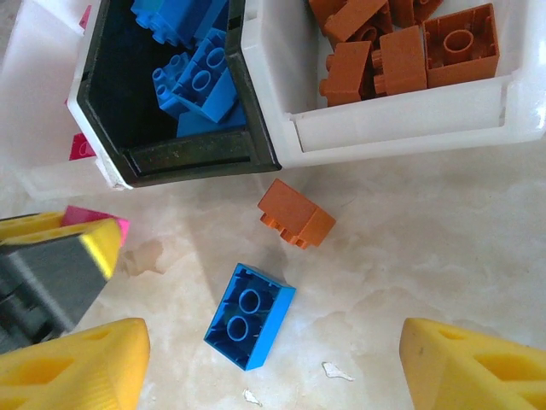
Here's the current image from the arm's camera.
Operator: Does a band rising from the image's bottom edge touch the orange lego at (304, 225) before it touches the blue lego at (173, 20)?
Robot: yes
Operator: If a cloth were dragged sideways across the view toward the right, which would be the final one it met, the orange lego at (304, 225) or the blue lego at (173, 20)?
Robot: the orange lego
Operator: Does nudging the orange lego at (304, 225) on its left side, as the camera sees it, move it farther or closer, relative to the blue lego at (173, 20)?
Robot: farther
